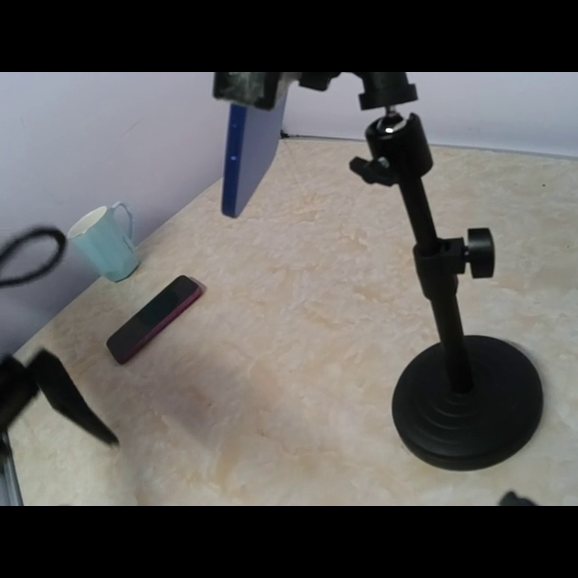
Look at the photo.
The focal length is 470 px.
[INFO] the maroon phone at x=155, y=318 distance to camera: 60 cm
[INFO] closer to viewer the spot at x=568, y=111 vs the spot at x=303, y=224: The spot at x=568, y=111
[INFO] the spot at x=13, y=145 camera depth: 71 cm
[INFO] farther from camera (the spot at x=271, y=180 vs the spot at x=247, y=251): The spot at x=271, y=180
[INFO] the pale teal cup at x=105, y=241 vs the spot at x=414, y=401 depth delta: 37 cm
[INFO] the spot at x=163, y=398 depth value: 49 cm
